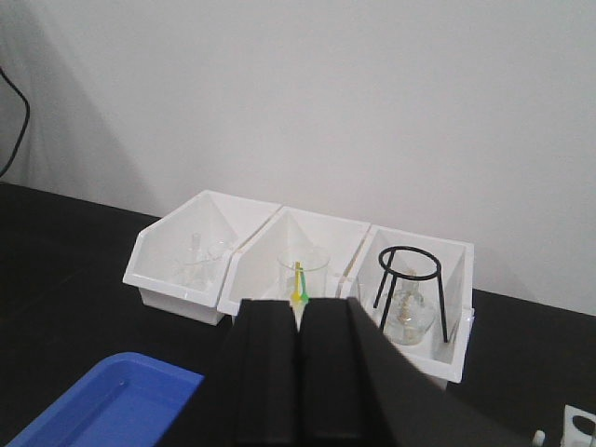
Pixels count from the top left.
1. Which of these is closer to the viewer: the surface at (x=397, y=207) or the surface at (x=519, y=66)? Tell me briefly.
It looks like the surface at (x=519, y=66) is nearer.
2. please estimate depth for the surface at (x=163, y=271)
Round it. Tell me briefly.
74 cm.
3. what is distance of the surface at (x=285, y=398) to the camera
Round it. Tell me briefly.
Around 8 cm.
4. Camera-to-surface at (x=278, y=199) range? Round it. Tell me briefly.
It's about 88 cm away.
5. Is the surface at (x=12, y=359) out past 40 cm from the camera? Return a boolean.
True
